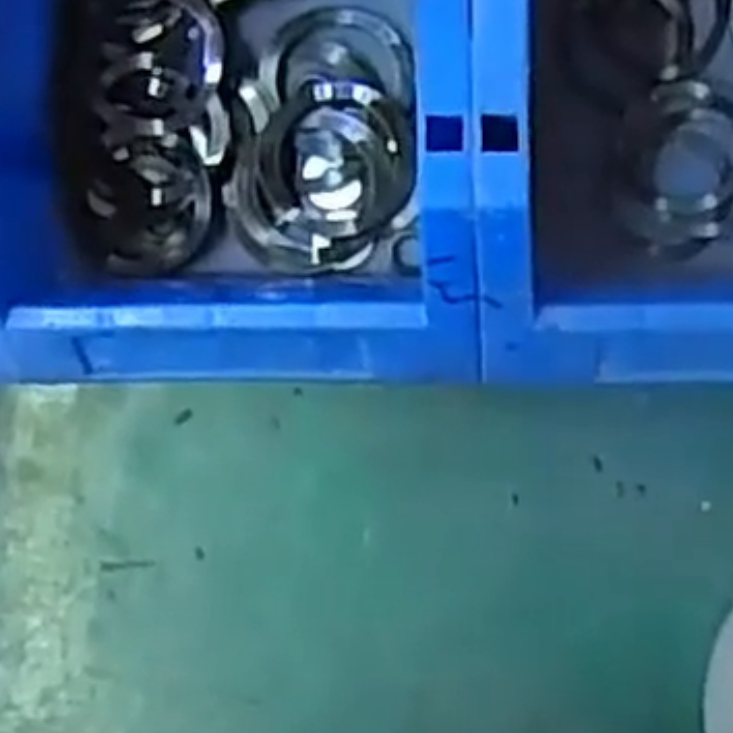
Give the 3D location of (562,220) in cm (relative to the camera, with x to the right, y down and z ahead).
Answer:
(4.4, -3.3, 31.5)

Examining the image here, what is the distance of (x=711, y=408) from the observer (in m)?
0.319

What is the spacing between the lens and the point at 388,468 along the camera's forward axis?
12.90 inches

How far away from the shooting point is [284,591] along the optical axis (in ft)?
1.095

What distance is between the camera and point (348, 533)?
33.1cm

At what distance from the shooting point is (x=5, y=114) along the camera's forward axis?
28.2 cm

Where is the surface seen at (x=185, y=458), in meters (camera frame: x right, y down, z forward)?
(-0.042, 0.021, 0.333)

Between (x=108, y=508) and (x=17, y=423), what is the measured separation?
0.030 m

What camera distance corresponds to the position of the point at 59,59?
0.317 metres

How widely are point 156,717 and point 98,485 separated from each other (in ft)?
0.181

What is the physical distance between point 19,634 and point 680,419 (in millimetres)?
161

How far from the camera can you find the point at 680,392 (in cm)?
31.9

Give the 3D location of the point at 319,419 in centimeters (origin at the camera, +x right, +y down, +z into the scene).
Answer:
(-1.1, 1.2, 33.0)

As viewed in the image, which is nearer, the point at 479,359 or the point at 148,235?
the point at 479,359

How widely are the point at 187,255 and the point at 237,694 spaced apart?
103mm

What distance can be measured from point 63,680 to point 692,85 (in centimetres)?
19.9

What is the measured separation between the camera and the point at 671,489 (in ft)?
1.053

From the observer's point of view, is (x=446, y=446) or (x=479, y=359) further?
(x=446, y=446)

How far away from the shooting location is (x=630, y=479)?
0.321 meters

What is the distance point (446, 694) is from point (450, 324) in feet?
0.319
